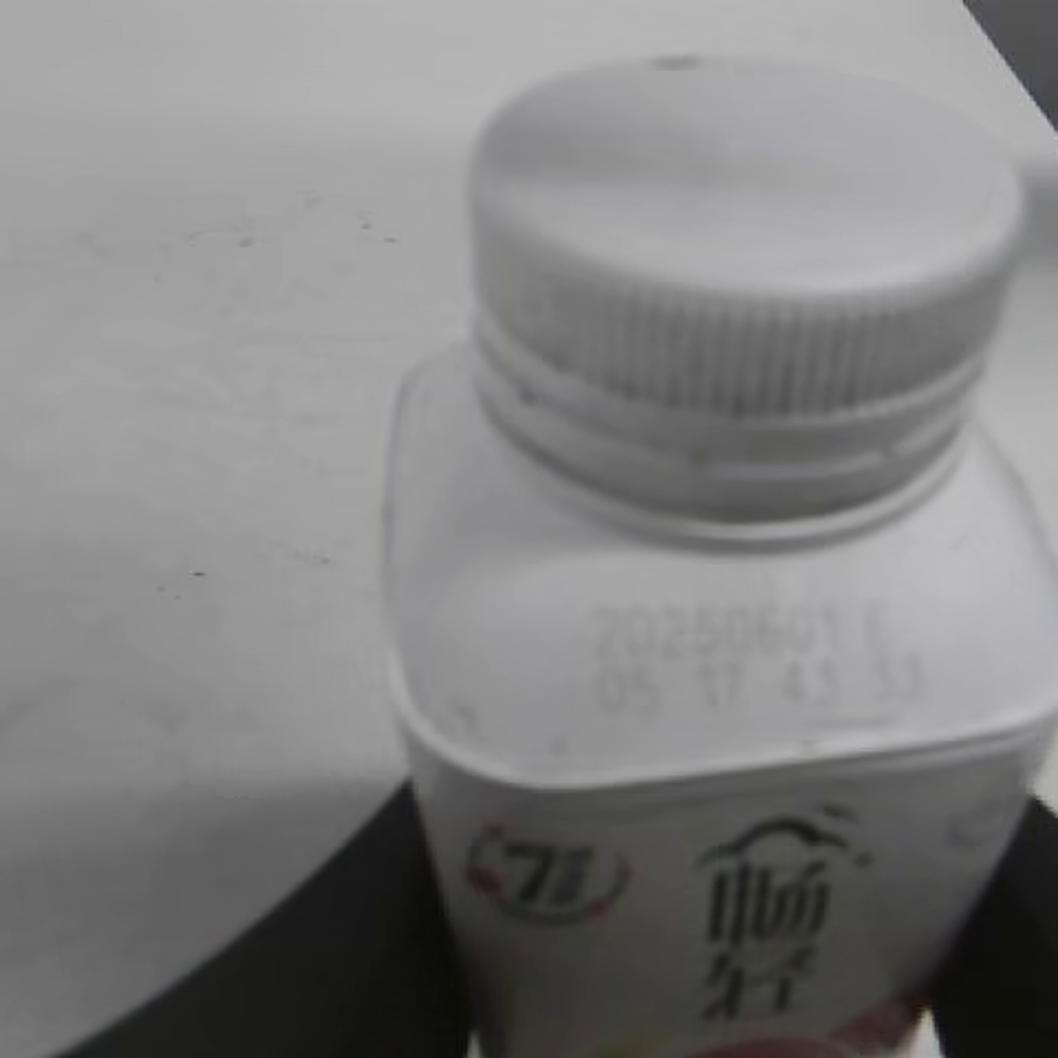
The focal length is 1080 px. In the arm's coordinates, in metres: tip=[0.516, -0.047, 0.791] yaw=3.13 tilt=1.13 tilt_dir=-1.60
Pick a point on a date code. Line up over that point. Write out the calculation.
Date code: at (730, 664)
Going straight down, the gripper lands at: (684, 1001)
Offset right in the picture ≈ -0.002 m
Offset up in the picture ≈ -0.015 m, after correcting for the viewing angle (in raw pixels, the point is above the landing spot)
Picture right, in the arm's axes = (cos(yaw), sin(yaw)) = (cos(3.13), sin(3.13)) = (-1.000, 0.012)
Picture up, in the arm's axes = (-sin(yaw), cos(yaw)) = (-0.012, -1.000)
Move = offset right × picture right + offset up × picture up = -0.002 × (-1.000, 0.012) + (-0.015) × (-0.012, -1.000) = (0.002, 0.015) m
New position = tip + move = (0.516, -0.047) + (0.002, 0.015) = (0.518, -0.032) m
Distance to move = √(0.002² + 0.015²) = 0.015 m
Lined up before the move (within 0.02 m)? 0.015 < 0.02, so yes
